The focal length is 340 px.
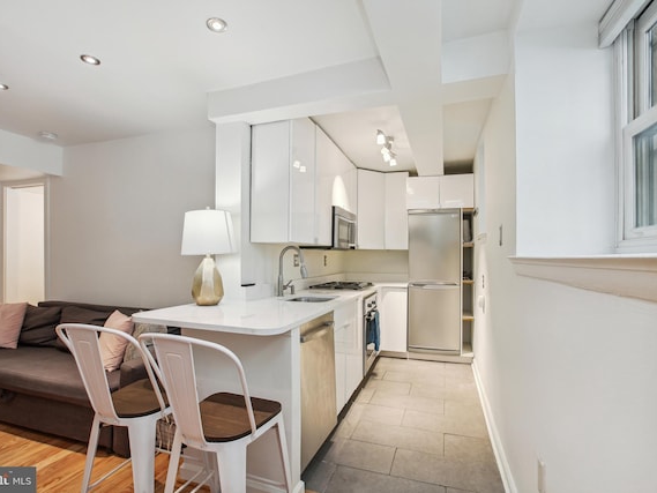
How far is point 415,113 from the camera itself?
225 cm

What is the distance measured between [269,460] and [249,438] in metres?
0.49

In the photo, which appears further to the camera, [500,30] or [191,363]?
[500,30]

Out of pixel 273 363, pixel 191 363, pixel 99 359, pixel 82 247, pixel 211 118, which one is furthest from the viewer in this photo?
pixel 82 247

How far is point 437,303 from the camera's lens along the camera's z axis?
4032mm

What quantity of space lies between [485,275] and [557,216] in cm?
155

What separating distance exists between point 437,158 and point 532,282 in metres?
2.19

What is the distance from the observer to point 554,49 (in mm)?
1421

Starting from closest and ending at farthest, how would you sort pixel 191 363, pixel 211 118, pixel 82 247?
pixel 191 363 < pixel 211 118 < pixel 82 247

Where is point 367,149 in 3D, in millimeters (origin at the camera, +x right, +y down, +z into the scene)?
(412, -1021, 3535)

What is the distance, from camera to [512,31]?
156 centimetres

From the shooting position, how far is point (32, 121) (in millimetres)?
2889

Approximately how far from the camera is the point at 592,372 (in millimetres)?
875

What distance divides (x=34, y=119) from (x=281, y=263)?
96.5 inches

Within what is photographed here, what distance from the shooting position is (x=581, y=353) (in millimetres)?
949

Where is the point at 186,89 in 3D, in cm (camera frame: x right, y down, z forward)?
(-98, -108, 230)

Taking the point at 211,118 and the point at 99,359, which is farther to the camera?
the point at 211,118

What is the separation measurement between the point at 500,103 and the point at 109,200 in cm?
350

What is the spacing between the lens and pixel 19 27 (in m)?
1.66

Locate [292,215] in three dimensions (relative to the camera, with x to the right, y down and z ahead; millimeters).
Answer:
(-261, -226, 2429)

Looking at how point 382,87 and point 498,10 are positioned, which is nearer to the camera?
point 498,10

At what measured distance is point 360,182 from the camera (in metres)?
4.34

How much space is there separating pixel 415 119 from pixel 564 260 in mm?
1615
